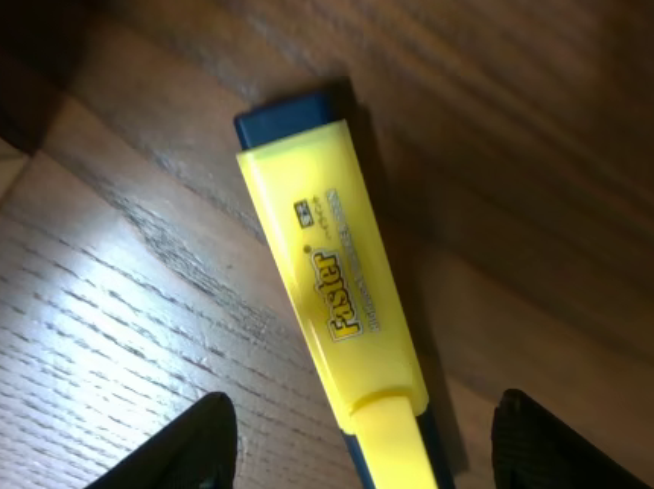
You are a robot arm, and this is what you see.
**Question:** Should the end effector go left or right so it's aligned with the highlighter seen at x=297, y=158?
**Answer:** From what I can see, left.

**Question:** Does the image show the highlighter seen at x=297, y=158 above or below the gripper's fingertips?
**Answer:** The highlighter seen at x=297, y=158 appears above the gripper's fingertips in the image.

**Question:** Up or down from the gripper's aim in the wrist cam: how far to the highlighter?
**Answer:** Nudge it 4.5 cm up.

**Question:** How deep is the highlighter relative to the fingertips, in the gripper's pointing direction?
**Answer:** About 3.3 cm, forward only.

